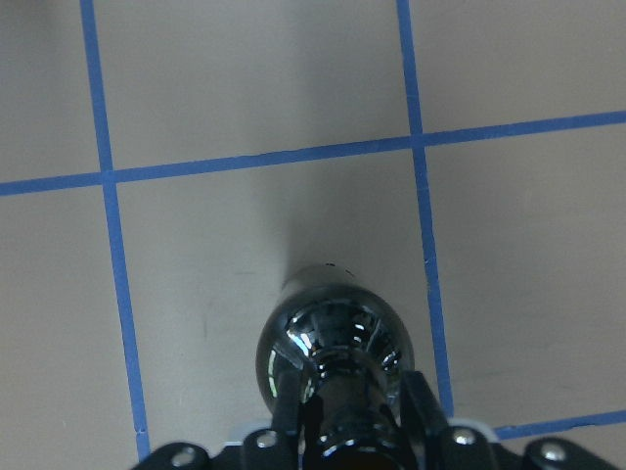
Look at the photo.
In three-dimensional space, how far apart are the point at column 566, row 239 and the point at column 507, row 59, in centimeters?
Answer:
Best guess: 15.0 centimeters.
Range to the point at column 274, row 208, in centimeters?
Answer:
I'd estimate 35.2 centimeters.
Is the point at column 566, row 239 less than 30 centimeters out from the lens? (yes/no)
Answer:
No
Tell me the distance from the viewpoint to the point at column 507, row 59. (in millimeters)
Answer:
Looks like 354 millimeters.
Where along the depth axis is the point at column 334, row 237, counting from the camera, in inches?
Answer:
Estimated at 13.9 inches.
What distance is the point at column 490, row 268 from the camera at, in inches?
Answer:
Close to 14.1 inches.
